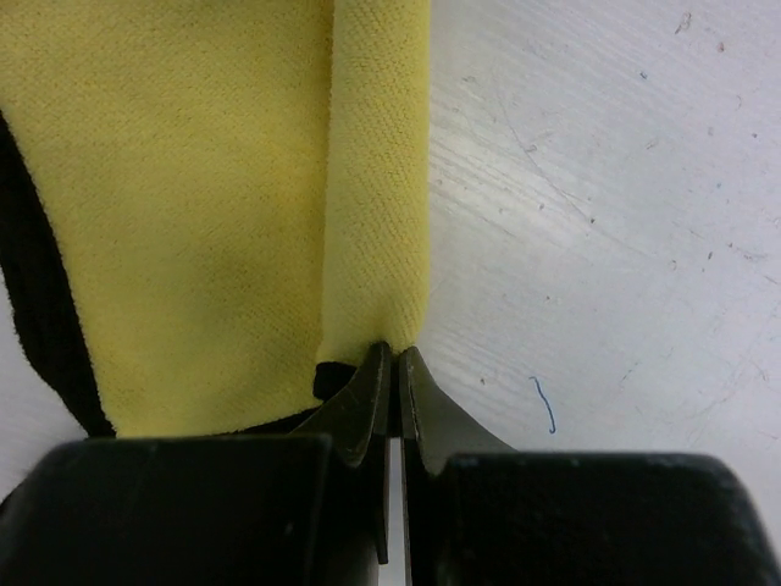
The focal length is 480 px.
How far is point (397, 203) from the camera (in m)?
0.132
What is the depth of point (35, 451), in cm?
16.0
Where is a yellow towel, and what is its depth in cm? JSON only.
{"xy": [226, 153], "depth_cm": 13.7}
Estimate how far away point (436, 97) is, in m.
0.151
